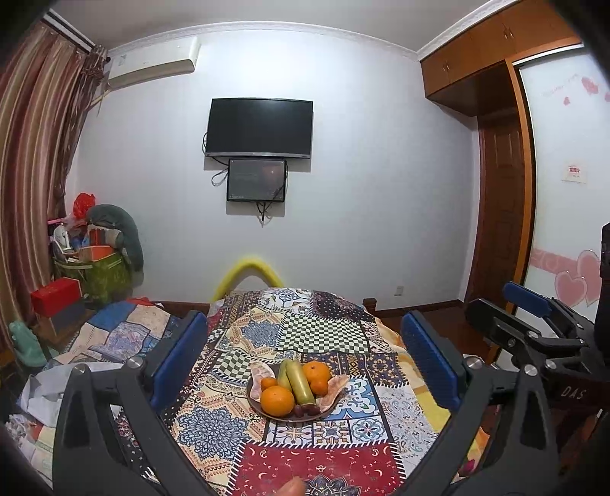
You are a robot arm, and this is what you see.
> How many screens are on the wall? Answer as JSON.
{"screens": 2}
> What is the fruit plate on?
the patterned cloth
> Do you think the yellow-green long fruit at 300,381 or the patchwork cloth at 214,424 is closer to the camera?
The patchwork cloth.
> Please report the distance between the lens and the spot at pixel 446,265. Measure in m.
1.99 m.
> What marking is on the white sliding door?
The white door is decorated with pink hearts.
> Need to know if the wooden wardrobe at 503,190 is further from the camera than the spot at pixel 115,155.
Yes.
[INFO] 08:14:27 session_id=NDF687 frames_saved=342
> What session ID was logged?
The logged session ID was NDF687.
